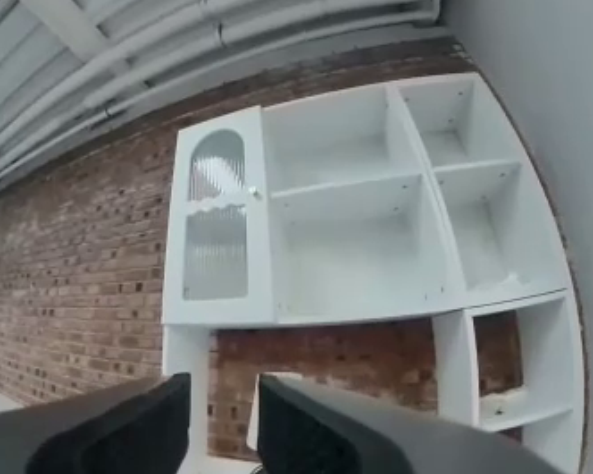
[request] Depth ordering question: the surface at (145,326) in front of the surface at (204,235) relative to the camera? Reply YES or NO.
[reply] NO
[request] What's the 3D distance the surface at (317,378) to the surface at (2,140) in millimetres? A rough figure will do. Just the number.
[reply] 2553
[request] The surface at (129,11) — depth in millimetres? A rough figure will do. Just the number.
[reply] 1149
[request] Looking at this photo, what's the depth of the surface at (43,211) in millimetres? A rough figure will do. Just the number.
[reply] 1400
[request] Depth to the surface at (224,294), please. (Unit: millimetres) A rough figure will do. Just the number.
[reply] 629
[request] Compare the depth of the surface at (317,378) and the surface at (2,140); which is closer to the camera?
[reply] surface at (317,378)
